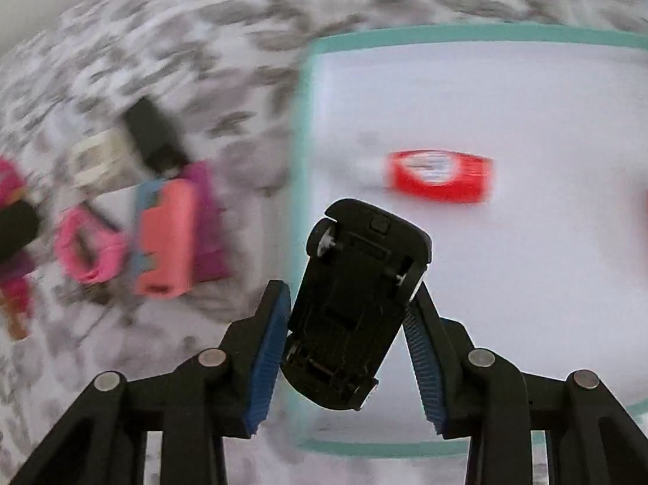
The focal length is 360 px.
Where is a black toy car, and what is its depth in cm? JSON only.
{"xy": [356, 303], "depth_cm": 10.2}
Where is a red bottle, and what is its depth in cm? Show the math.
Location: (438, 177)
Edge pixels: (419, 197), (424, 149)
Size in the image = sqrt((424 - 419)**2 + (197 - 149)**2) = 48 px
Actual size ~ 2.5 cm
Distance = focal length * actual size / size in the image = 360 * 2.5 / 48 = 18.8 cm
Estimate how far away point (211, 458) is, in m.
0.048
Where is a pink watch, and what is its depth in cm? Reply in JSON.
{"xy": [89, 254], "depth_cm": 18.7}
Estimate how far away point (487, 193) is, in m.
0.187
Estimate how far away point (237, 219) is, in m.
0.215
